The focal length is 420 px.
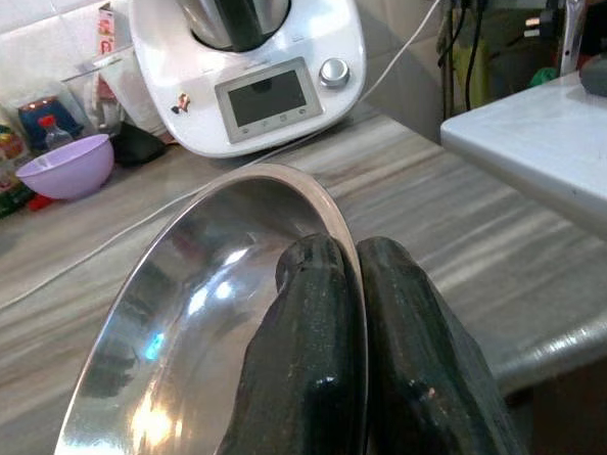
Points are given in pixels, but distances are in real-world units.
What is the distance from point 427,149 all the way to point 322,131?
0.560ft

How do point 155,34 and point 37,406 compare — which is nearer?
point 37,406

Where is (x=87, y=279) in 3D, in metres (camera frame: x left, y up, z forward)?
(0.198, -0.048, 0.380)

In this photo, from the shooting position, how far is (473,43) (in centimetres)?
62.2

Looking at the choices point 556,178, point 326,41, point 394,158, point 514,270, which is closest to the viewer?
point 514,270

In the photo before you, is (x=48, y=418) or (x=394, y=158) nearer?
(x=48, y=418)

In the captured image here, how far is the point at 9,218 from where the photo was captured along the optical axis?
62.9 cm

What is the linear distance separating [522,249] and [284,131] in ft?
1.034

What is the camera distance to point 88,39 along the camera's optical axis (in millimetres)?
693

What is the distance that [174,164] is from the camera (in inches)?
24.09

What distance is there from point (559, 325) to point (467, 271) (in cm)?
5.7

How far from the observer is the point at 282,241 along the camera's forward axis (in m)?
0.173

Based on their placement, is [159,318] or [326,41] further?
[326,41]

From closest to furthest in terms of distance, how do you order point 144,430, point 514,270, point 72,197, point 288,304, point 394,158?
point 288,304, point 144,430, point 514,270, point 394,158, point 72,197

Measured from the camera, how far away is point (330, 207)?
0.110 meters

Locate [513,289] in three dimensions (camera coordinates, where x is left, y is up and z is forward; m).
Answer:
(-0.111, -0.033, 0.219)

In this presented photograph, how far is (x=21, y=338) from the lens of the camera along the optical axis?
0.329 m

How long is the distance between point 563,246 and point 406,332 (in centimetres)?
21.4

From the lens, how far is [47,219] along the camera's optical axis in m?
0.575

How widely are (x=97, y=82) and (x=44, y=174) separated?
0.606 ft

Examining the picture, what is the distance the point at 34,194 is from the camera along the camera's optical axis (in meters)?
0.673

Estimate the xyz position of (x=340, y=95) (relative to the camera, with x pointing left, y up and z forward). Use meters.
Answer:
(-0.044, 0.155, 0.489)
